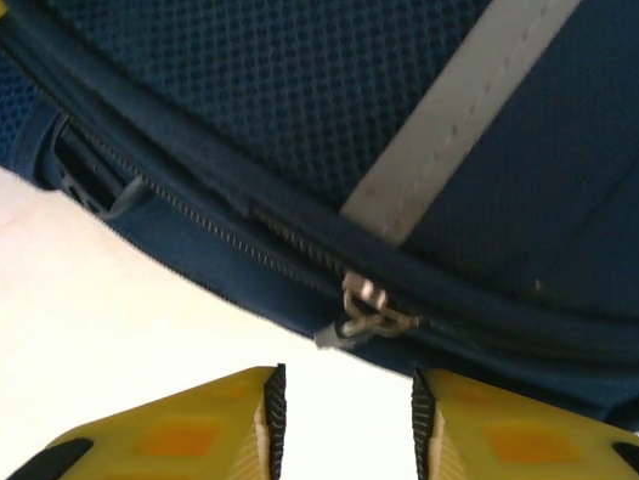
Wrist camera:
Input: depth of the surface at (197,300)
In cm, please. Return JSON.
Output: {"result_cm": 18.5}
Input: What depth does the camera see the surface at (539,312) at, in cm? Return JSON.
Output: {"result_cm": 7.2}
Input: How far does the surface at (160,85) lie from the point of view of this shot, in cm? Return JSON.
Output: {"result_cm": 7.7}
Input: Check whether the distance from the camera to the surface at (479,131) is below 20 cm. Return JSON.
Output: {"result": true}
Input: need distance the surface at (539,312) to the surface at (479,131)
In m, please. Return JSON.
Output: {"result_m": 0.030}
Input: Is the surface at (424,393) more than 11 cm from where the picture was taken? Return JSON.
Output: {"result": false}
